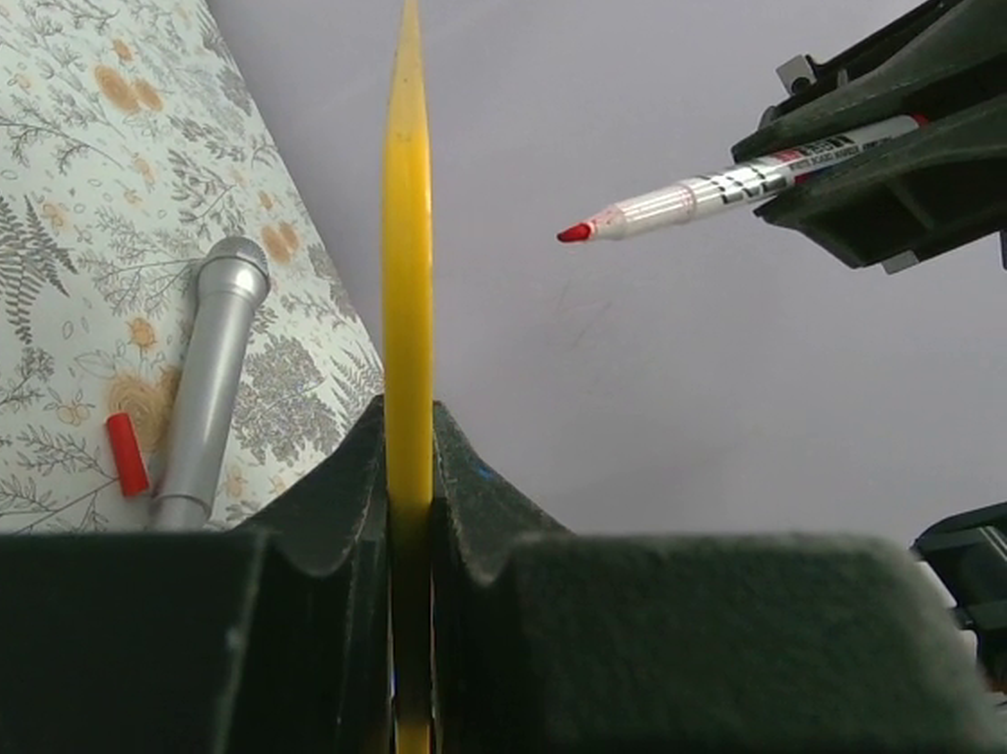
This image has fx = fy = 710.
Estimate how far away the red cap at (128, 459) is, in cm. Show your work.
True span ≈ 4.3 cm
Opposite edges: (117, 413), (137, 495)
Span in pixels = √((137 - 117)² + (495 - 413)²) = 84 px
Distance from the camera = focal length · true span / span in pixels = 710 · 4.3 / 84 = 36.3 cm
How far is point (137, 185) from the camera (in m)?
0.477
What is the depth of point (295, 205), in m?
0.719
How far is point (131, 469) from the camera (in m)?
0.346
